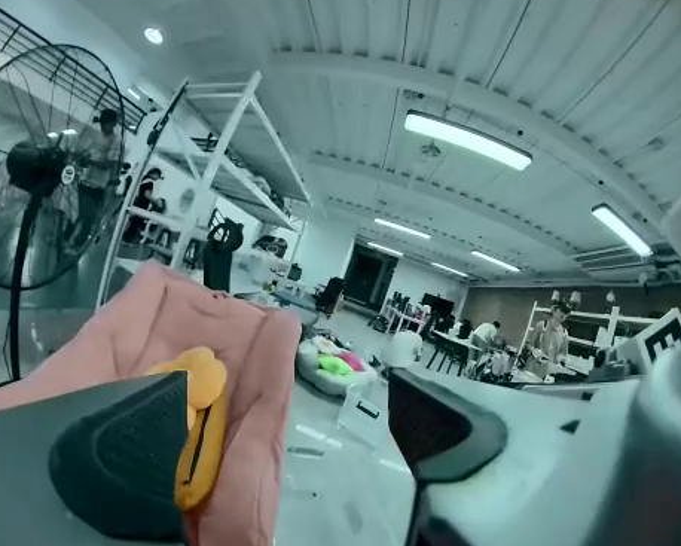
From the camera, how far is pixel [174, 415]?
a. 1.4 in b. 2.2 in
b. 2.2 in

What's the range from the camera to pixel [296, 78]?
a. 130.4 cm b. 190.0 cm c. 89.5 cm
b. 190.0 cm

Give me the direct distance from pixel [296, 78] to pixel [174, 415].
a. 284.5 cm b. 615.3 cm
a. 284.5 cm

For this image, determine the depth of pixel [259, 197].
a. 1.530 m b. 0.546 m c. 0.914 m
a. 1.530 m

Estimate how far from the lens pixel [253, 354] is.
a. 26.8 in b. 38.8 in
a. 26.8 in

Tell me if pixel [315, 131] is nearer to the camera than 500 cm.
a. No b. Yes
b. Yes

